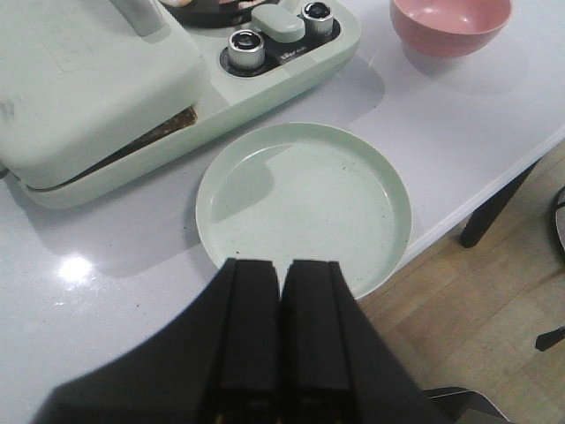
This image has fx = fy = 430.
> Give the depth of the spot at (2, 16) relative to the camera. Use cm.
35.6
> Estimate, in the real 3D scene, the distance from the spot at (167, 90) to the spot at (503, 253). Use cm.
124.5
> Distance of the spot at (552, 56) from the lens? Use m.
0.527
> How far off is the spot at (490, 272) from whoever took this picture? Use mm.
1258
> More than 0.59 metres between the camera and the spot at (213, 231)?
no
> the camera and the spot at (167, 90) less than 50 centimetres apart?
yes
